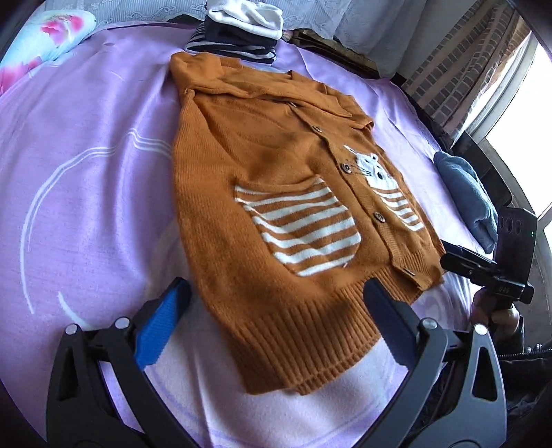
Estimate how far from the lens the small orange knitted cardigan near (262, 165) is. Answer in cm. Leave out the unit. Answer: 16.2
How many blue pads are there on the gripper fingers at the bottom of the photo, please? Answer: Two blue pads.
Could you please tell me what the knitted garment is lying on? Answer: The knitted garment is lying on a light purple sheet.
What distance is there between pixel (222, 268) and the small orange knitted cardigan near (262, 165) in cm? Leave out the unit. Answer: 9.2
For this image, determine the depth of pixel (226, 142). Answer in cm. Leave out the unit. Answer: 16.6
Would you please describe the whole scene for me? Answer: A rust-orange knitted garment with buttons and a striped pocket is spread out on a light purple sheet. Folded dark and white fabric sits beyond it, and black gripper fingers with blue pads reach in from the bottom. On the right, a hand is next to another black device.
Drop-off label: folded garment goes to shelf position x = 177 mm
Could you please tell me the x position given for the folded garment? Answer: The x position given for the folded garment is 177 mm.
